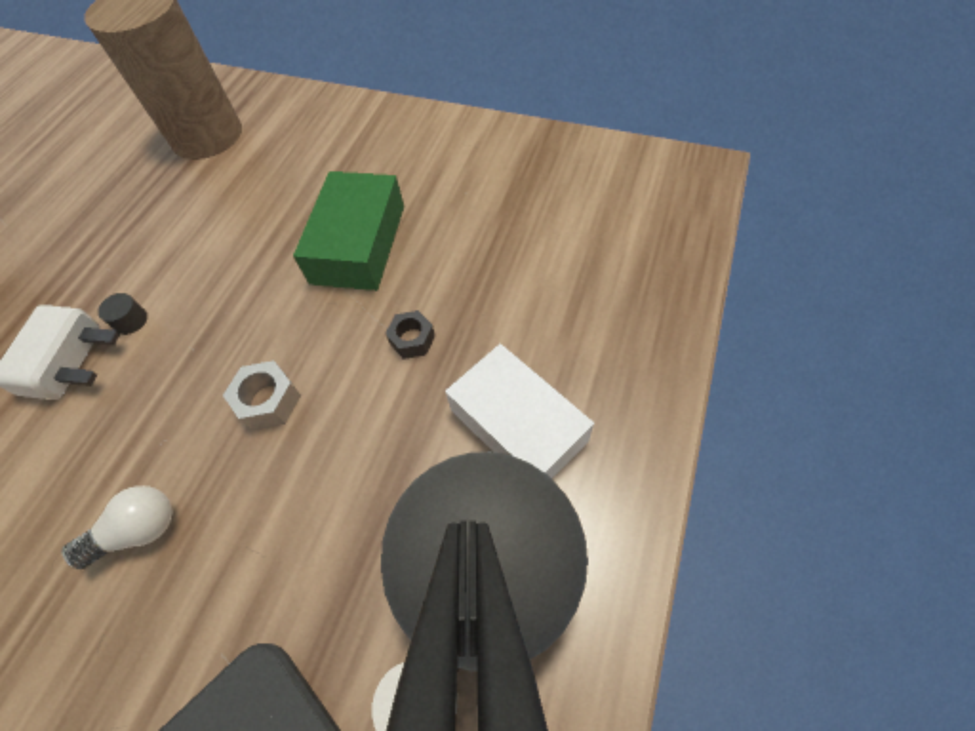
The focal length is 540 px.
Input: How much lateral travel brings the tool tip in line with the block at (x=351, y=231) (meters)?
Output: Maybe 0.057 m to the left.
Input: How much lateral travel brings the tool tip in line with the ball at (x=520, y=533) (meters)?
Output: Maybe 0.015 m to the right.
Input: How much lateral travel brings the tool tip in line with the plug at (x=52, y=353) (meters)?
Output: Maybe 0.190 m to the left.
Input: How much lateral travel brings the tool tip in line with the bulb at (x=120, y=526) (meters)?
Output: Maybe 0.130 m to the left.
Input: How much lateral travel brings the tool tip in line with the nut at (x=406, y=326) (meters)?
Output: Maybe 0.029 m to the left.
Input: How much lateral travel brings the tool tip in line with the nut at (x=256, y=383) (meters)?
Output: Maybe 0.097 m to the left.
